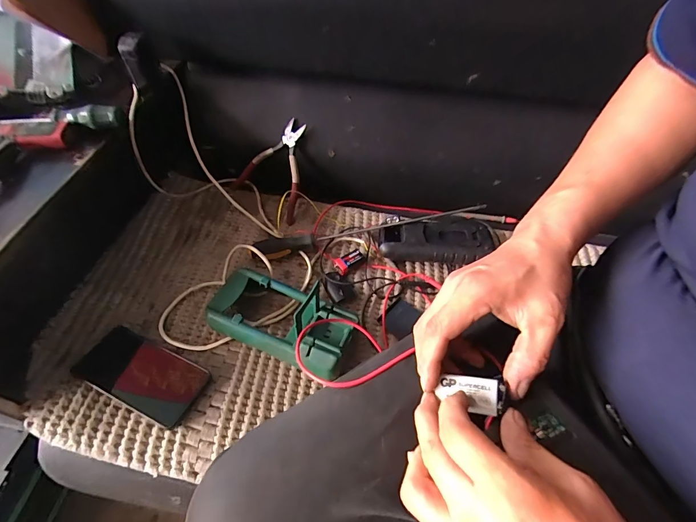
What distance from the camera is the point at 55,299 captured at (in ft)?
1.75

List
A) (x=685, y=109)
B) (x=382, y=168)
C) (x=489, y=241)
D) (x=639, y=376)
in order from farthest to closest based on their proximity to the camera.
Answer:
(x=382, y=168), (x=489, y=241), (x=685, y=109), (x=639, y=376)

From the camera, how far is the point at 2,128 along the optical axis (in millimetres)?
484

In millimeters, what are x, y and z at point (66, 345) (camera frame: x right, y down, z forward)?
(-386, 115, 499)

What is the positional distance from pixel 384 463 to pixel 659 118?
14.71 inches

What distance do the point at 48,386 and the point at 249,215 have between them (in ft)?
1.21

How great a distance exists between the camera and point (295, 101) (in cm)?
64.0

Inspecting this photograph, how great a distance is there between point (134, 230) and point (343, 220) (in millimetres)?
365

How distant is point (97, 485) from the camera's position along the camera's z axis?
0.45 m

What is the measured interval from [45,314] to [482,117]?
73.7 cm

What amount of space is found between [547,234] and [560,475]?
173 millimetres

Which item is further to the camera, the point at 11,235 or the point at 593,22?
the point at 593,22

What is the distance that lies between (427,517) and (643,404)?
171 millimetres

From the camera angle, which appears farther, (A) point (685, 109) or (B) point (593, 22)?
(B) point (593, 22)

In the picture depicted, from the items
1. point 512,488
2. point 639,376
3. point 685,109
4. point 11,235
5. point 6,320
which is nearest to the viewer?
point 512,488

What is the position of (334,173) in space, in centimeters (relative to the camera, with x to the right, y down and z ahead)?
(-2.6, -16.4, 68.1)

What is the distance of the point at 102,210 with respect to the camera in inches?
23.05

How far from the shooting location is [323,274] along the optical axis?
23.49 inches

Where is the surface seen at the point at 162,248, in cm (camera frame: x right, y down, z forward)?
(-31.6, -2.1, 62.1)

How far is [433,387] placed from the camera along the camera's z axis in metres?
0.28

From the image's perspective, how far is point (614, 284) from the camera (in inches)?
12.00

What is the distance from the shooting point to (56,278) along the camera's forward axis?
0.53 m

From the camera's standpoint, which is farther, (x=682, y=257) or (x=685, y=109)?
(x=685, y=109)
